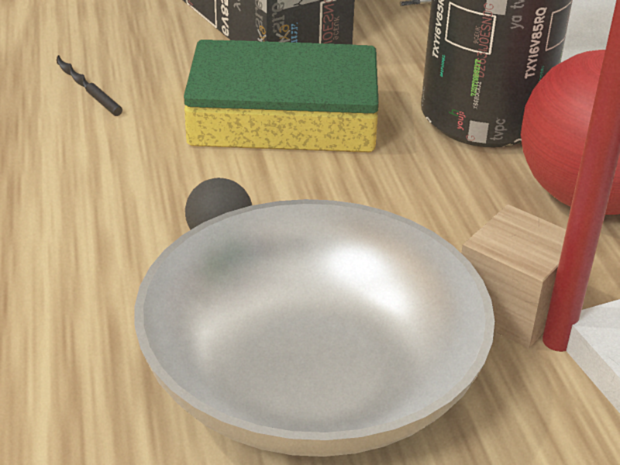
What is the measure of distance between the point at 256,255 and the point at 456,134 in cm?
13.9

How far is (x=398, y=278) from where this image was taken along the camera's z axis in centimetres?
39.3

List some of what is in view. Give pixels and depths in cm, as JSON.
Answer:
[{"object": "sponge", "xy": [282, 96], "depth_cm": 47.3}]

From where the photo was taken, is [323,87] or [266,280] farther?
[323,87]

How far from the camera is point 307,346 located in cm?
37.7

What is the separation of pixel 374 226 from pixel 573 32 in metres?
0.253

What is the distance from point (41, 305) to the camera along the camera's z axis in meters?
0.397

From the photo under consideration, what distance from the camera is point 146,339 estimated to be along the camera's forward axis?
0.337 m

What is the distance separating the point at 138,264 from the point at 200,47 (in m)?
0.139

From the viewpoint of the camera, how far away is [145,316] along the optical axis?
348 millimetres

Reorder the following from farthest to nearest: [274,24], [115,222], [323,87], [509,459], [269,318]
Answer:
[274,24]
[323,87]
[115,222]
[269,318]
[509,459]

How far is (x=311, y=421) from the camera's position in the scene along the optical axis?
348mm

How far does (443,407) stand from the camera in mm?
318

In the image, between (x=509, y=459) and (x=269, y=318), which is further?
(x=269, y=318)

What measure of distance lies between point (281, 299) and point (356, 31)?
0.241m

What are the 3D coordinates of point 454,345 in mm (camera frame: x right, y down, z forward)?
(51, 39, 362)

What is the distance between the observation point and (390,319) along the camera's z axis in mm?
387

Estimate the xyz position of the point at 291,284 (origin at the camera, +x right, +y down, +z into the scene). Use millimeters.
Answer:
(-7, 20, 399)
